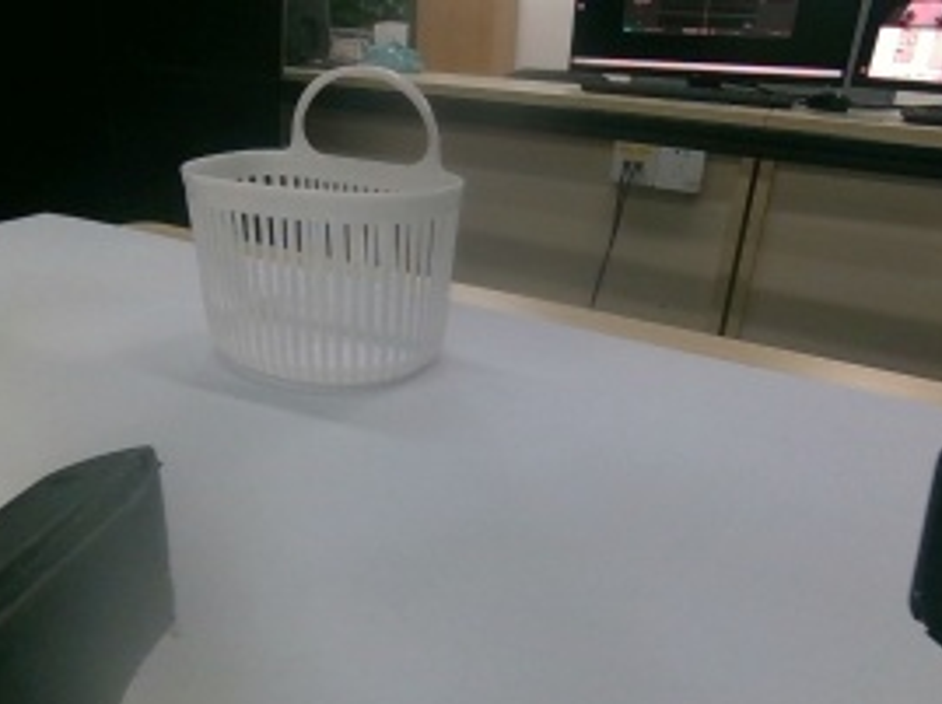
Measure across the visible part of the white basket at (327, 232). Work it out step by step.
True size ≈ 12.4 cm
Opposite edges: (199, 252), (458, 209)
Size in the image = √((458 - 199)² + (252 - 209)²) = 263 px
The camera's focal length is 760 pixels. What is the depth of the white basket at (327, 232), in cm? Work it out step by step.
Depth = focal length · true size / size in the image = 760 · 12.4 / 263 = 35.8 cm
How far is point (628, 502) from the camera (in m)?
0.29
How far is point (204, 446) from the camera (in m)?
0.32
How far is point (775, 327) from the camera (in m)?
1.49
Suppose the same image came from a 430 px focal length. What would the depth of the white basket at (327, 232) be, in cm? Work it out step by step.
Depth = focal length · true size / size in the image = 430 · 12.4 / 263 = 20.3 cm
